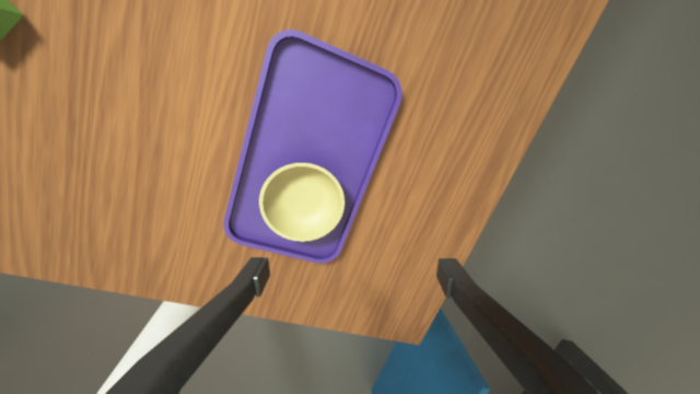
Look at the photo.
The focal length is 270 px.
Checking the point at (574, 288) against the tray at (315, 126), the one with less depth is the tray at (315, 126).
Along the optical axis, the point at (10, 293) is offset behind the bowl at (301, 201) by 85 centimeters.
distance from the tray at (315, 126) to the bowl at (301, 201) is roughly 8 centimeters
Depth-wise, of the point at (187, 44) and the point at (336, 311), the nearer is the point at (187, 44).
Taking depth into account, the point at (10, 293) and the point at (187, 44) are 165 centimeters apart.
Comparing the point at (248, 379) with the point at (294, 270), the nearer to the camera is the point at (294, 270).
Looking through the camera, the point at (6, 342) is about 120 centimeters away.
The direct distance between the point at (336, 311) and the point at (6, 342) works out to 180 centimeters.
